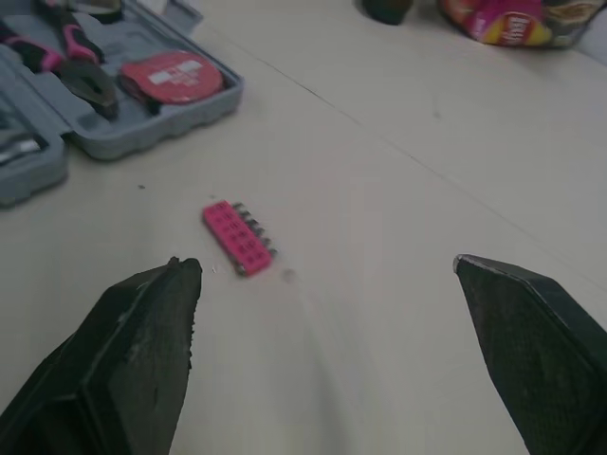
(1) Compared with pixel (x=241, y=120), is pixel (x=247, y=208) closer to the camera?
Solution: yes
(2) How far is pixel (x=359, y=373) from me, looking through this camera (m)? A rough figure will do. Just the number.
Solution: 0.17
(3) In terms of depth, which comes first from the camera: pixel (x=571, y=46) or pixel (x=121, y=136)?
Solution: pixel (x=121, y=136)
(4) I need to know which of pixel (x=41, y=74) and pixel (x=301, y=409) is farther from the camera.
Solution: pixel (x=41, y=74)
